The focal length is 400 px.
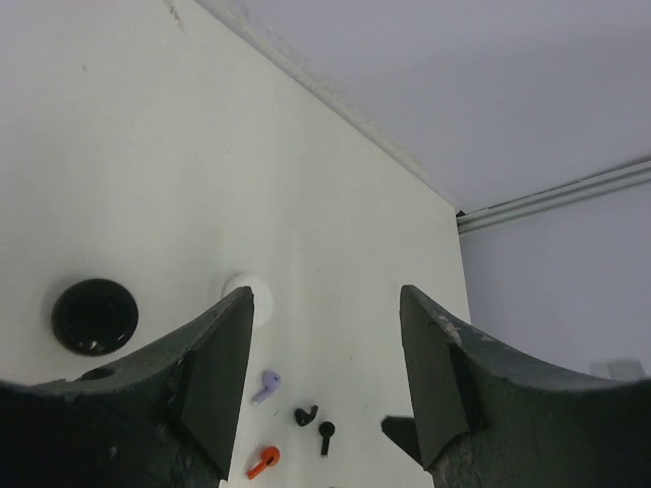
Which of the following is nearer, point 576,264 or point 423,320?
point 423,320

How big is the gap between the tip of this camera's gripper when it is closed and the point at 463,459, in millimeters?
78

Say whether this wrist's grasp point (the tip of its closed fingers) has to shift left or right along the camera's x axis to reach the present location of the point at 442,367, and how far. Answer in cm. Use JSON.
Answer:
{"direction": "right", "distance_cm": 2.9}

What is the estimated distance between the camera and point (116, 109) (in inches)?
12.09

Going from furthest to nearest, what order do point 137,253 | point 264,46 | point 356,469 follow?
point 264,46 > point 356,469 > point 137,253

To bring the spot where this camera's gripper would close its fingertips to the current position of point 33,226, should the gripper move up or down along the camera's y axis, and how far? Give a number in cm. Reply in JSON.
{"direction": "up", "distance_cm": 3.0}

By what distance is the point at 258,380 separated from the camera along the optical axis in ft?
1.14

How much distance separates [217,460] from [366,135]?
57.7 centimetres

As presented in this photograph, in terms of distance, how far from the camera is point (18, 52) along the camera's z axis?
26.3 cm

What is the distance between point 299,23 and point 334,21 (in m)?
0.04

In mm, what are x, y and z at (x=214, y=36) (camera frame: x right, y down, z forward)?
(-123, -217, 412)

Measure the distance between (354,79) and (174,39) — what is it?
238 millimetres

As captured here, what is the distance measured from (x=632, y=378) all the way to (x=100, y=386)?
79.9cm

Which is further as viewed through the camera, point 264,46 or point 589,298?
point 589,298

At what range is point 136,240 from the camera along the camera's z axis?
0.29 meters

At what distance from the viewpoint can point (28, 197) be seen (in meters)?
0.25

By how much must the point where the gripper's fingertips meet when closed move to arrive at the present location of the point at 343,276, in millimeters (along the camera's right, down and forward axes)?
(16, 21, 334)

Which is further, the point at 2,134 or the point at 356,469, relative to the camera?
the point at 356,469

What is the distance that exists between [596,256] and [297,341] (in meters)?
0.61

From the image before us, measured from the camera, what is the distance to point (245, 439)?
0.32 m

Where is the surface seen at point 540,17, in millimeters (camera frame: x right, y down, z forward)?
(231, -249, 433)

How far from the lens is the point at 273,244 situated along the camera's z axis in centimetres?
40.4

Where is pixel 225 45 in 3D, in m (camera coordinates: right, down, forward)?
(-0.114, -0.212, 0.422)

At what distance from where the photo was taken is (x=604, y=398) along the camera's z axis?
0.141ft

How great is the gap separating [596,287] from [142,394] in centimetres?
81.8

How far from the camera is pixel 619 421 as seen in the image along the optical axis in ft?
0.14

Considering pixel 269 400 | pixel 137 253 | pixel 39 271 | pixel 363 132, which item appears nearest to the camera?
pixel 39 271
